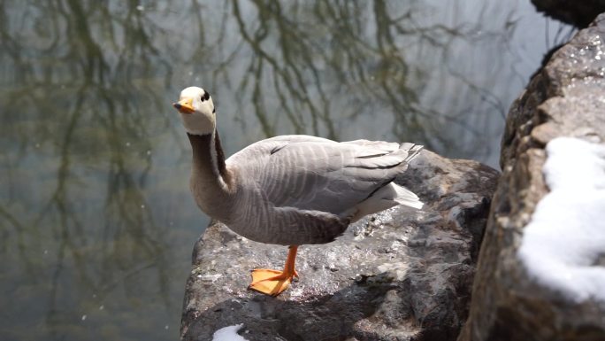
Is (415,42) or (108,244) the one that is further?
(415,42)

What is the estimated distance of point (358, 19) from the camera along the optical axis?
27.0 feet

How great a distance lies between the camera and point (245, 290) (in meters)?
3.61

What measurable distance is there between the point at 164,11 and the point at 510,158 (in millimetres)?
6708

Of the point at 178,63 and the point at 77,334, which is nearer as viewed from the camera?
the point at 77,334

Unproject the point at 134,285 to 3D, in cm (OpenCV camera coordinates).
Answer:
(-136, 93, 507)

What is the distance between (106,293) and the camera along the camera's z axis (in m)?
5.01

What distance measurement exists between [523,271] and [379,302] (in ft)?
5.66

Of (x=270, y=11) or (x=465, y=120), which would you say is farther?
(x=270, y=11)

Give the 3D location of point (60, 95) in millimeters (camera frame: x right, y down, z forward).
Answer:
(-2678, -832, 6926)

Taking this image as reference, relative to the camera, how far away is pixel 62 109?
6.75 m

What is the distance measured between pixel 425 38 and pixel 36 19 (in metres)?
5.02

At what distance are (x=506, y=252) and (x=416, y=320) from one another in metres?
1.48

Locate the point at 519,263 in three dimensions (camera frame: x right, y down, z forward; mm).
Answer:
(626, 268, 1804)

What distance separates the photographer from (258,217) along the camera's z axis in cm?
326

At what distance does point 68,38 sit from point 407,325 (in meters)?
6.14

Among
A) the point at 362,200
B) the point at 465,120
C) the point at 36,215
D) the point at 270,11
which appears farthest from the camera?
the point at 270,11

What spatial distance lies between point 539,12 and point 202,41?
467 centimetres

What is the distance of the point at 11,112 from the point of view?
6.63 meters

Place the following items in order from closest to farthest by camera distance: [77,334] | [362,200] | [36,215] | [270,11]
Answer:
1. [362,200]
2. [77,334]
3. [36,215]
4. [270,11]

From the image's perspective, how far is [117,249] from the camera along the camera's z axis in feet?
17.5

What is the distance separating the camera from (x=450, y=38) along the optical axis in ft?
26.2

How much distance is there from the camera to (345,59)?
757 centimetres
